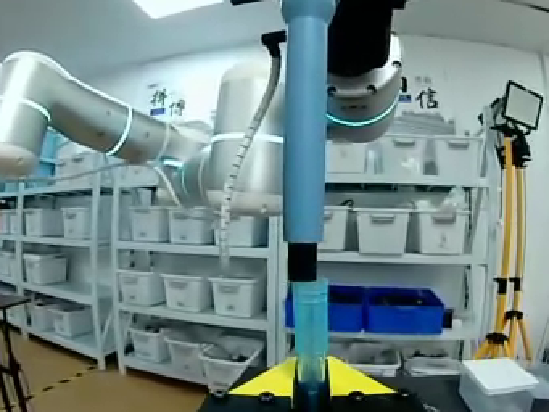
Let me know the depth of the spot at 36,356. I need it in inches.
The depth is 82.8 in.
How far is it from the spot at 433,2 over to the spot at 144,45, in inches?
Approximately 93.6 in.
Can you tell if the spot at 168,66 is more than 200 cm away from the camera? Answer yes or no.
yes
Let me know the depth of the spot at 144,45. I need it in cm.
Roughly 266.6 cm from the viewpoint.
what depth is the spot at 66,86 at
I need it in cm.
Roughly 44.3 cm from the viewpoint.
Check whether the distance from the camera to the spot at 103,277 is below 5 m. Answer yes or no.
yes
